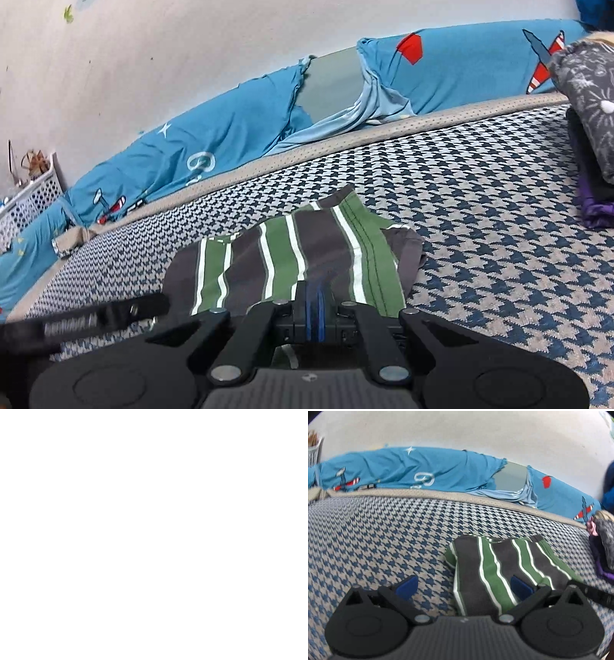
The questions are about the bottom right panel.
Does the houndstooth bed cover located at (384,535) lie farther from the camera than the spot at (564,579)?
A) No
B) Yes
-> B) Yes
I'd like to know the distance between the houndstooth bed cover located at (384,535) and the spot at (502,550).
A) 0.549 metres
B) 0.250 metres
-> B) 0.250 metres
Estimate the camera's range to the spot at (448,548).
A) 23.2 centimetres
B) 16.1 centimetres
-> A) 23.2 centimetres
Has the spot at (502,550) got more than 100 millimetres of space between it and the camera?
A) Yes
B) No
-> A) Yes
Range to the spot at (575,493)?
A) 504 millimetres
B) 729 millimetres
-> A) 504 millimetres
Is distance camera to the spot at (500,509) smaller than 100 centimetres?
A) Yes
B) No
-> A) Yes
